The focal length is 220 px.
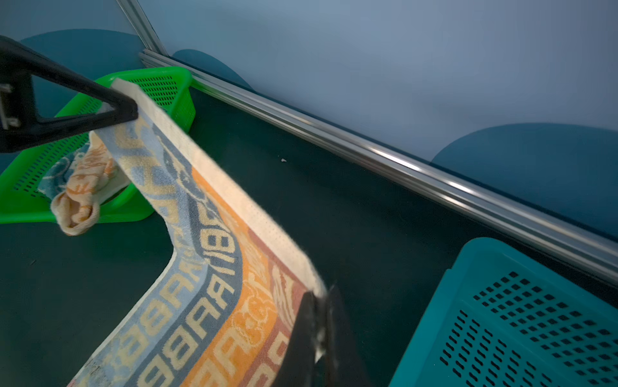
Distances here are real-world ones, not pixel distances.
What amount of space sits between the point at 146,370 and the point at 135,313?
0.077 metres

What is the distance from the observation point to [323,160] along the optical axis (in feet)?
1.511

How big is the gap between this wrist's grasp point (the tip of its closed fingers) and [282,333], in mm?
224

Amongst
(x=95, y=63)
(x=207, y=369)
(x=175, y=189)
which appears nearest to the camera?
(x=175, y=189)

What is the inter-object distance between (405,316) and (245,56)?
51.2 centimetres

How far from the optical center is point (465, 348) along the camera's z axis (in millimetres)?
269

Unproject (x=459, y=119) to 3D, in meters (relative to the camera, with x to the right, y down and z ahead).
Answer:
(0.192, -0.074, 0.278)

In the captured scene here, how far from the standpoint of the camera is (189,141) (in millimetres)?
146

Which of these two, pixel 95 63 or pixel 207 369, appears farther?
pixel 95 63

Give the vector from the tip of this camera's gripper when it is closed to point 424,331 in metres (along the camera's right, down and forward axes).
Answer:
(0.109, 0.082, 0.110)

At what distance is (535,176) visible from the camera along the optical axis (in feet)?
0.902

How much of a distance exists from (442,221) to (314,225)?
215 mm

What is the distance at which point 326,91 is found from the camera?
0.385 metres

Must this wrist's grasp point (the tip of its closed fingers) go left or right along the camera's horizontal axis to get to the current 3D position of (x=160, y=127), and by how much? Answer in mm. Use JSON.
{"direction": "left", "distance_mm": 117}

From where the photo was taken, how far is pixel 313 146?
484 millimetres

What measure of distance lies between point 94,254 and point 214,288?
0.255 m

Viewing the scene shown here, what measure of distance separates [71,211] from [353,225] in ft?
1.382

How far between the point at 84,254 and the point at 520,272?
0.651 m

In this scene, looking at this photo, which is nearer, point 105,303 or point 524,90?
point 524,90

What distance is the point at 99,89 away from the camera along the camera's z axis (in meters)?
0.166

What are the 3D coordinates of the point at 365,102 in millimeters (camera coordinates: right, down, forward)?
(89, -119, 351)

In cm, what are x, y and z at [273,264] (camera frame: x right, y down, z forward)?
(-2.0, 4.2, 11.5)

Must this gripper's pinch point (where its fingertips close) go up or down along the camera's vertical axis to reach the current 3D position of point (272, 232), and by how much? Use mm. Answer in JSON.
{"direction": "up", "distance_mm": 26}

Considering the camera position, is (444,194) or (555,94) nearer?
(555,94)

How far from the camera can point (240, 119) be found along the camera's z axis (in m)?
0.558

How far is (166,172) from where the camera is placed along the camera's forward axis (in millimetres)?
197

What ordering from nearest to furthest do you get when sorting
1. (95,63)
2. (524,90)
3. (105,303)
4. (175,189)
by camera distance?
(175,189), (524,90), (105,303), (95,63)
